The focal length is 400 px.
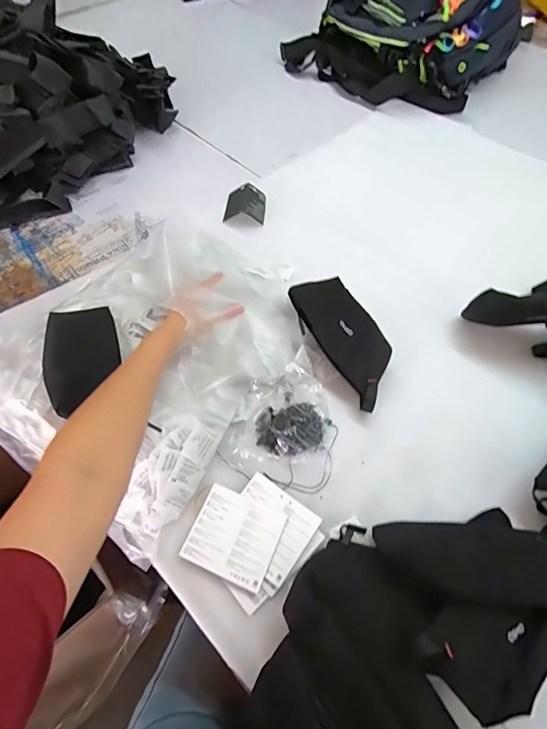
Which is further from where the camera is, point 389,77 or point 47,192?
point 389,77

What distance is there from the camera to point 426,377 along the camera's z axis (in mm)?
601

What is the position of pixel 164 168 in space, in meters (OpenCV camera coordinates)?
(-0.236, -0.426, 0.864)

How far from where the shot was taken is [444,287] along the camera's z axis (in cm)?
69.8

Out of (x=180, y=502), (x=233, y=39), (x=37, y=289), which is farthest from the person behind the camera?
(x=233, y=39)

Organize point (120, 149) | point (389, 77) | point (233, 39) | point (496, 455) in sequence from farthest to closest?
point (233, 39)
point (389, 77)
point (120, 149)
point (496, 455)

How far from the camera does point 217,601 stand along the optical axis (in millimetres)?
449

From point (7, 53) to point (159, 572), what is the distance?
1.044 metres

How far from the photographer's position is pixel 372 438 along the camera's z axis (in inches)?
21.87

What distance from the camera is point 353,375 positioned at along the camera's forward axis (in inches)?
22.79

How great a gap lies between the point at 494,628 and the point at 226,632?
0.893 feet

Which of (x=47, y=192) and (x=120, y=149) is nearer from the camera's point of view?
(x=47, y=192)

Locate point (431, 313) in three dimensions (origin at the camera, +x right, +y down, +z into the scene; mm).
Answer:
(264, -85, 664)

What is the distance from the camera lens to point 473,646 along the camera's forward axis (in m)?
0.372

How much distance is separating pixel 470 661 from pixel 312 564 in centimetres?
16.2

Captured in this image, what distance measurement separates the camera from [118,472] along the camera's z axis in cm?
34.0

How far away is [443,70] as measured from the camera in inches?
39.79

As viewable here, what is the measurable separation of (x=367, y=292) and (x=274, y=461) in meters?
0.338

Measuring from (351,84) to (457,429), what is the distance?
99.1cm

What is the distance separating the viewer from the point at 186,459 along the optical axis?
484 millimetres

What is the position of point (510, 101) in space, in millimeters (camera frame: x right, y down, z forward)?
(716, -796, 1204)

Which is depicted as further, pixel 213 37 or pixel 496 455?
pixel 213 37

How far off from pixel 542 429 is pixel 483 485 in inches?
4.72
